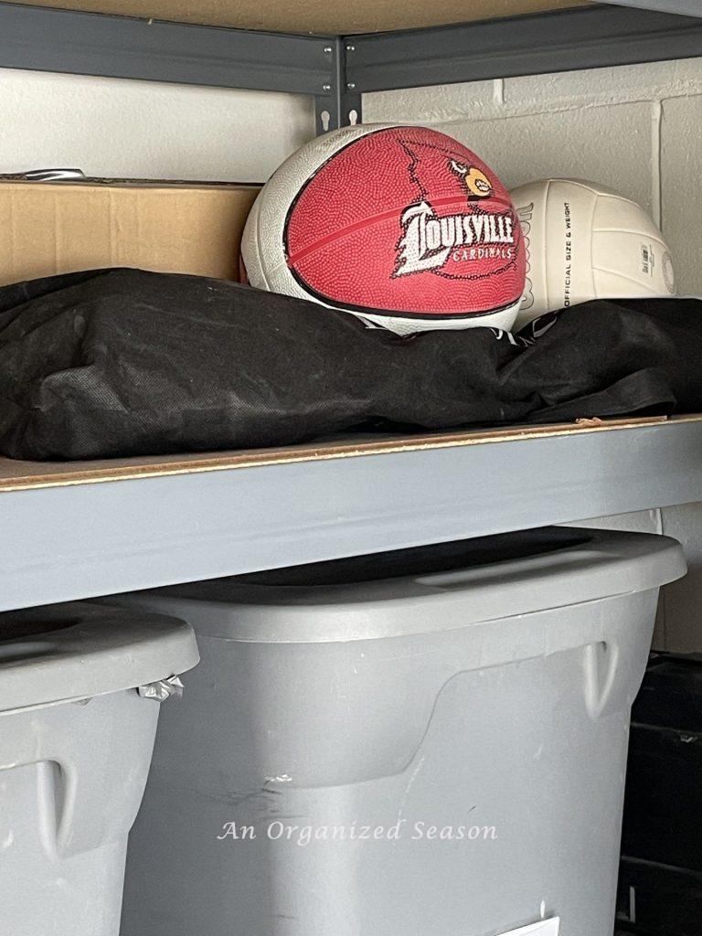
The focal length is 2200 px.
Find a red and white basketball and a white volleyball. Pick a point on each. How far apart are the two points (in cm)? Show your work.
Red and white basketball: pixel (390, 231), depth: about 199.6 cm
White volleyball: pixel (587, 246), depth: about 220.0 cm
Difference in the image plane: about 20.1 cm
Depth difference = 220.0 - 199.6 = 20.4 cm
Straight-line distance = sqrt(difference in the image plane^2 + depth difference^2) = sqrt(20.1^2 + 20.4^2) = 28.6 cm
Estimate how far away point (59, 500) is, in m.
1.567
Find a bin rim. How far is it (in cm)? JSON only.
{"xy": [428, 592], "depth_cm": 183.2}
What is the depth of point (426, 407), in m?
1.894
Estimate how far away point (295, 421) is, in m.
1.807
